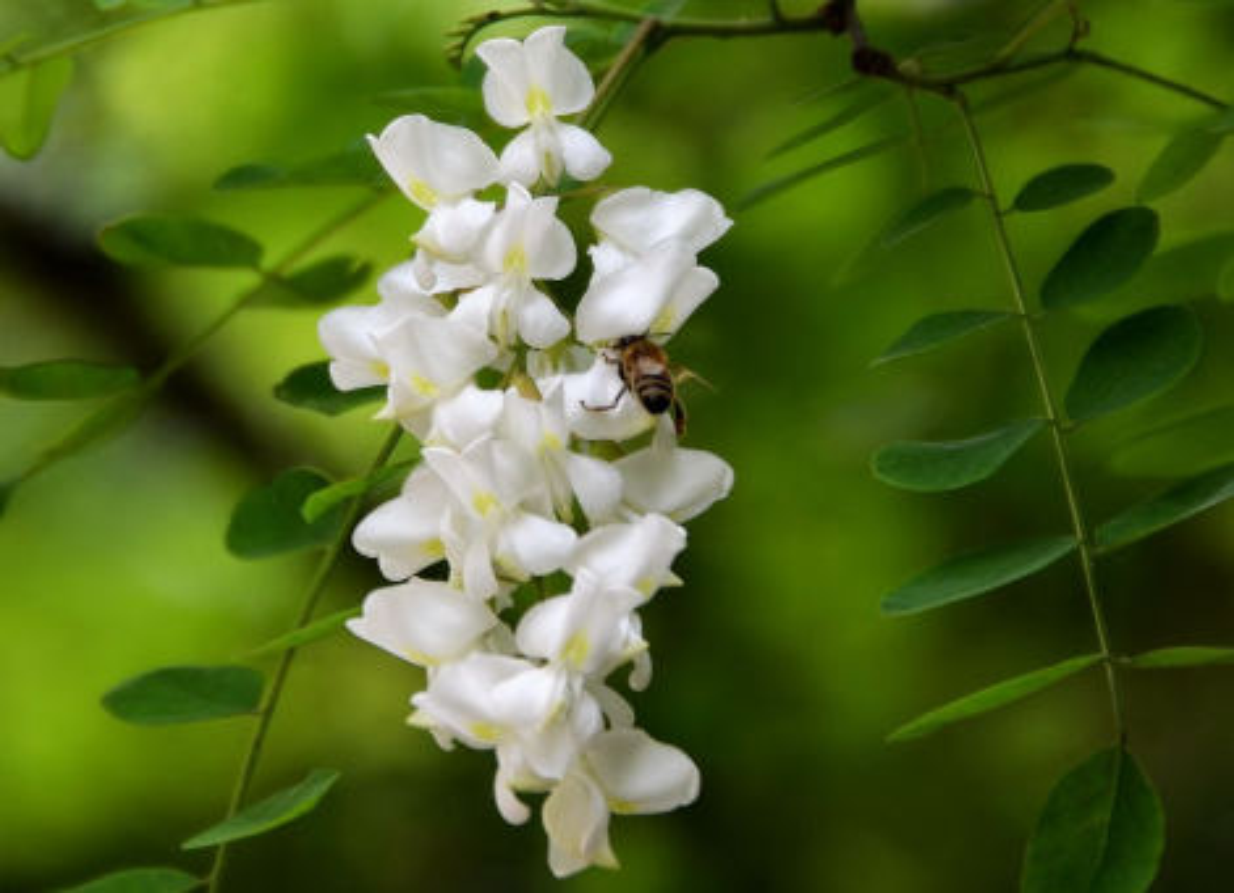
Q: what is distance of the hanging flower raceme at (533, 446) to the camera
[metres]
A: 0.309 m
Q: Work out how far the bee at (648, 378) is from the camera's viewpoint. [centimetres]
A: 31.9 cm
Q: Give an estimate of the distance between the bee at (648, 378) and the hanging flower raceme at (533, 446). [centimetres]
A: 2.1 cm
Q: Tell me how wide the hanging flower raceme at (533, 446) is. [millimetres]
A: 55 mm
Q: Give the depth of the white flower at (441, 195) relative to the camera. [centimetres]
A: 34.0 cm
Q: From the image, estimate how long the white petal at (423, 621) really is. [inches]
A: 0.8 in
